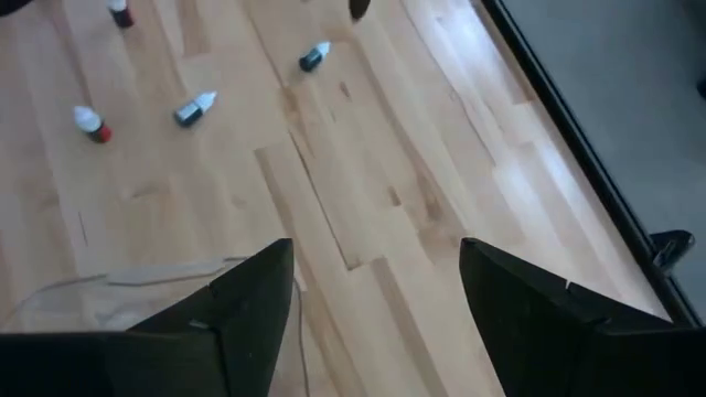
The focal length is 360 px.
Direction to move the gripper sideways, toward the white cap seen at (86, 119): left.
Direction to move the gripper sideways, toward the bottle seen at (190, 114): left.
